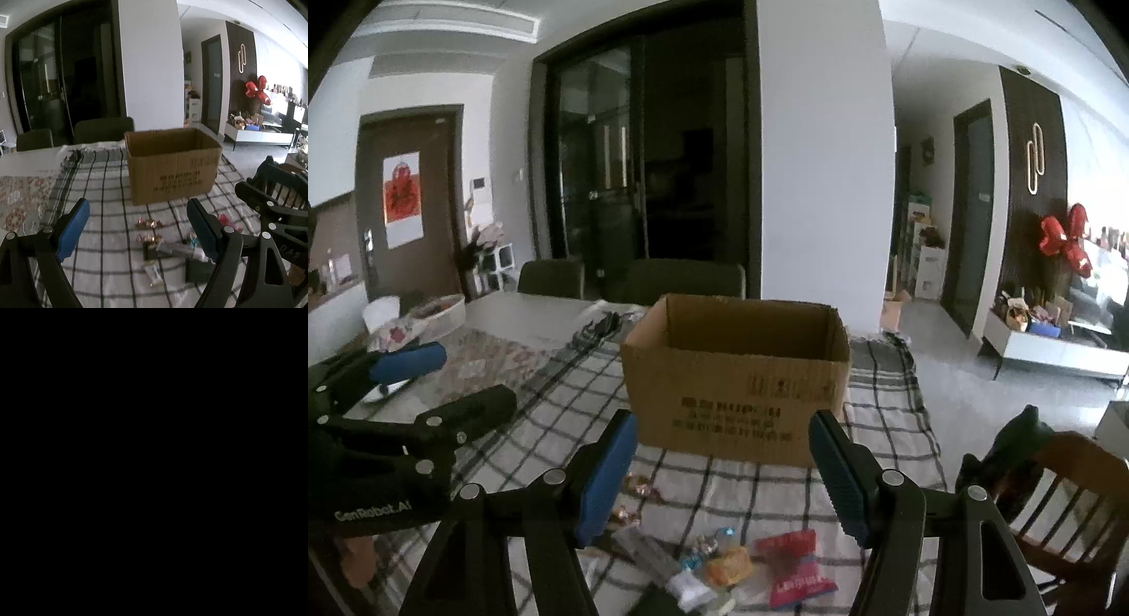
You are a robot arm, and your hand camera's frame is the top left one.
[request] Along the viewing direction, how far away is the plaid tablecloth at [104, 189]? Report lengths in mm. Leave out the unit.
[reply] 422
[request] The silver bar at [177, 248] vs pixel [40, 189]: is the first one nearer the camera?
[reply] yes
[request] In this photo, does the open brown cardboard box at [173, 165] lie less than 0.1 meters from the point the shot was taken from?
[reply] no
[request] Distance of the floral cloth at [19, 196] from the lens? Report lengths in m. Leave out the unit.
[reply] 0.349
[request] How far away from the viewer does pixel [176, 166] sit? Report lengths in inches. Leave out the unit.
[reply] 12.8
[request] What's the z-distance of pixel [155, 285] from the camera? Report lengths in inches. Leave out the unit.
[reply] 7.2
